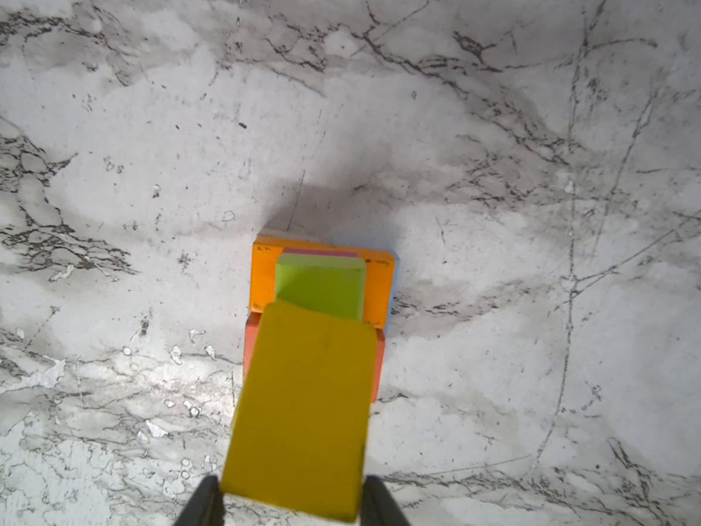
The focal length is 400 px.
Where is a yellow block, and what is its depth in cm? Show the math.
Pixel: (299, 427)
Edges: (241, 393), (367, 424)
Size in pixels = sqrt((367 - 241)**2 + (424 - 393)**2) = 130 px
True size ~ 3.0 cm
Distance = focal length * true size / size in pixels = 400 * 3.0 / 130 = 9.2 cm
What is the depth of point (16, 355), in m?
0.217
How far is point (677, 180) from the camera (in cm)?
16.7
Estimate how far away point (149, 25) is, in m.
0.169
